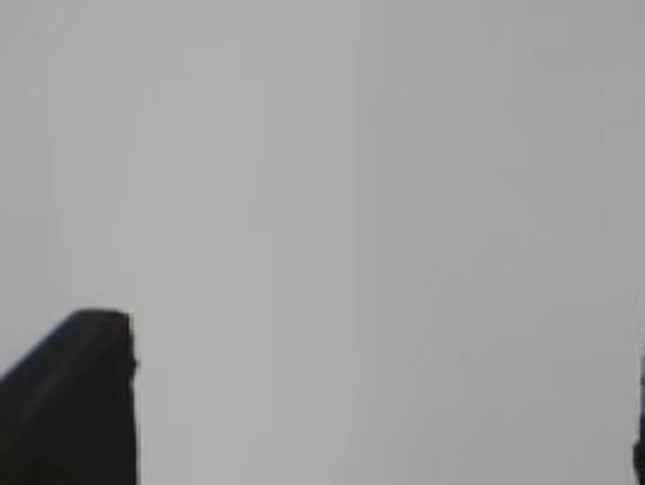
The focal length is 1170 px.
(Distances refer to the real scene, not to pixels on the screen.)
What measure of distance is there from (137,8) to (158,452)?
185 millimetres

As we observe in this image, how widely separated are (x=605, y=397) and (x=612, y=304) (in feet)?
0.111

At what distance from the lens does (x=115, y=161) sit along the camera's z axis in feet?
1.412

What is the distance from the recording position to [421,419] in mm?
375

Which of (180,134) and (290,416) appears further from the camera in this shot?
(180,134)

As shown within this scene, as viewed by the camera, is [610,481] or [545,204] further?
[545,204]

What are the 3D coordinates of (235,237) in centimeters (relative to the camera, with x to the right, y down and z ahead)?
(-3.0, -0.2, 41.2)

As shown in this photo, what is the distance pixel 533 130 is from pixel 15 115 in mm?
193

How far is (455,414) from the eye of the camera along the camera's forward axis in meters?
0.375

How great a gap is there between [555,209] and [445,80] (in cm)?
6.9

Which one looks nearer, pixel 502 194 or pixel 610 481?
pixel 610 481

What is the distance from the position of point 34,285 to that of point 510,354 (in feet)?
0.528

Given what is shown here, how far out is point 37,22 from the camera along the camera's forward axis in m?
0.466

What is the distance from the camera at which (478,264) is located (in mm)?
402

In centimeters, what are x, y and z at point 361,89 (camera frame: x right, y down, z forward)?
(1.5, -5.8, 44.3)

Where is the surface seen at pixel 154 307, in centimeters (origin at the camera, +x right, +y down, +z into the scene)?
(-5.6, 2.1, 40.0)

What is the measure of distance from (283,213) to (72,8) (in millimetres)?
130

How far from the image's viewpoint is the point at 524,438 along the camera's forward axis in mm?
370

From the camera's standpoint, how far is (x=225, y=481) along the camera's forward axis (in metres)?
0.368

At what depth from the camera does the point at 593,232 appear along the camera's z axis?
40.6cm

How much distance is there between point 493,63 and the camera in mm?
446
